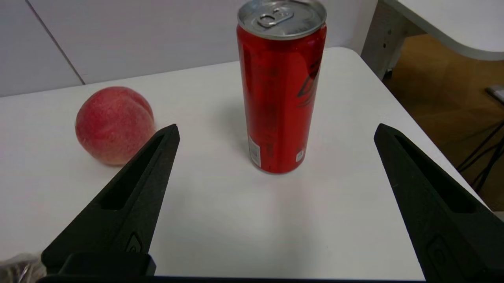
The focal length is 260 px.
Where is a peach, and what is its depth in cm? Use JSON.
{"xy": [114, 121], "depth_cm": 23.1}
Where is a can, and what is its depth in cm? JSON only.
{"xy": [280, 28], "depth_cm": 14.8}
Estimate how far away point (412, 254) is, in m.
0.210
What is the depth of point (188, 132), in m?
0.309
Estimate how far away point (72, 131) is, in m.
0.316
